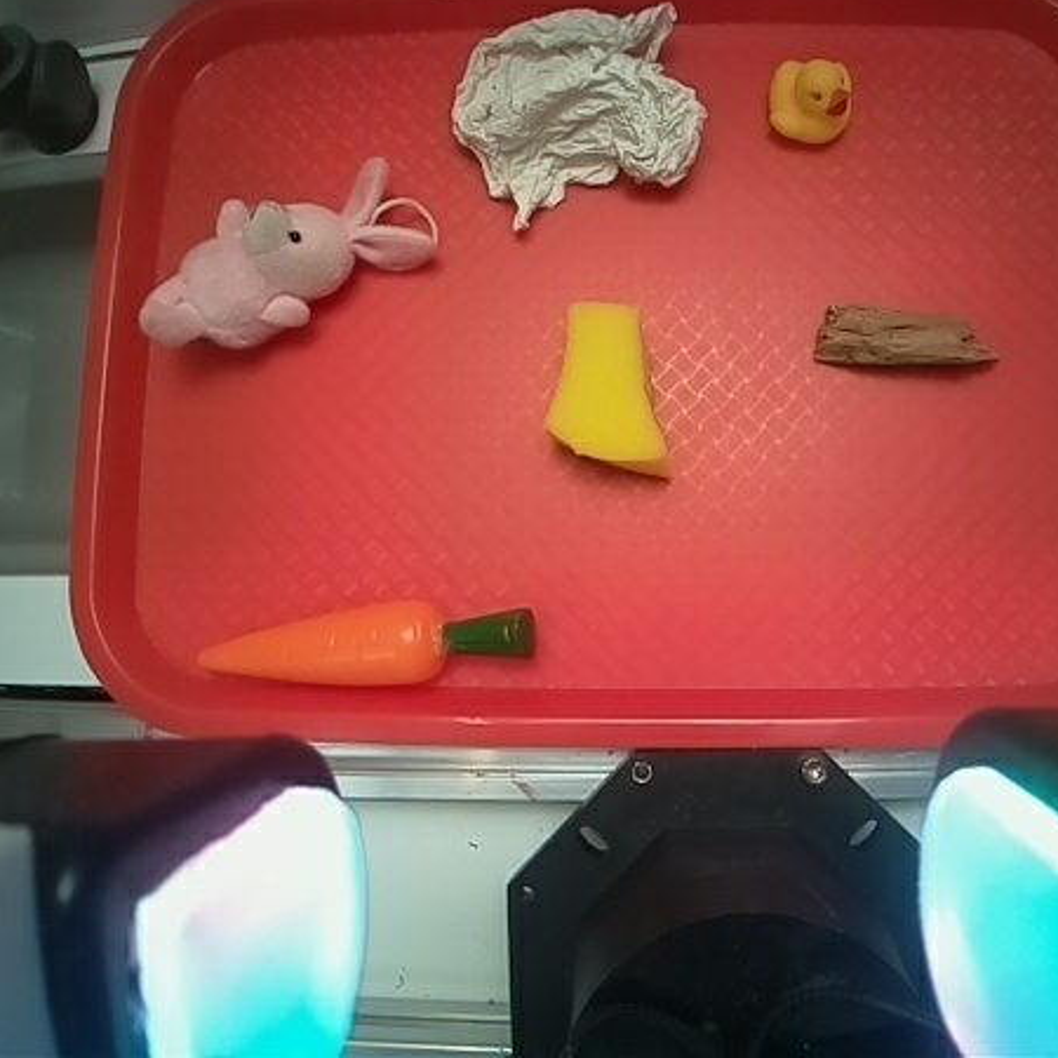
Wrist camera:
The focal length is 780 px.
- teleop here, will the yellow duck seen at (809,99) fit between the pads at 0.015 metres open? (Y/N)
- N
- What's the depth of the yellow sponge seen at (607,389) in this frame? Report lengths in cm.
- Maybe 26.9 centimetres.
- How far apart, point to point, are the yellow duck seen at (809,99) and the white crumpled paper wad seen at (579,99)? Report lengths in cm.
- roughly 8.9 centimetres
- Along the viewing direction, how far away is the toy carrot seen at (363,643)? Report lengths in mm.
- I'd say 274 millimetres.
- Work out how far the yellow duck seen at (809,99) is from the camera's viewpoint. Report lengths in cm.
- The camera is 29.3 centimetres from the yellow duck seen at (809,99).
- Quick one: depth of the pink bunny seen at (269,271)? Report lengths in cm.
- It's 27.7 centimetres away.
